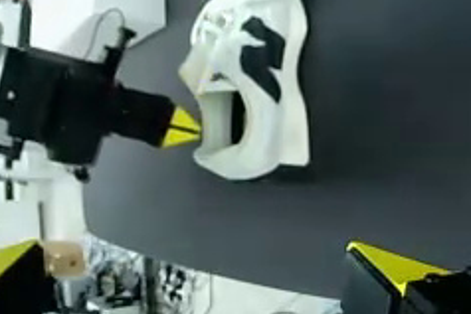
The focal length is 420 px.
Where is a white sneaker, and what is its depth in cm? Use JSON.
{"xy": [248, 32], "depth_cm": 45.4}
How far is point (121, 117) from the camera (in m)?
0.371
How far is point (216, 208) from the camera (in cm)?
58.3
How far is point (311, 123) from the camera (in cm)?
46.1
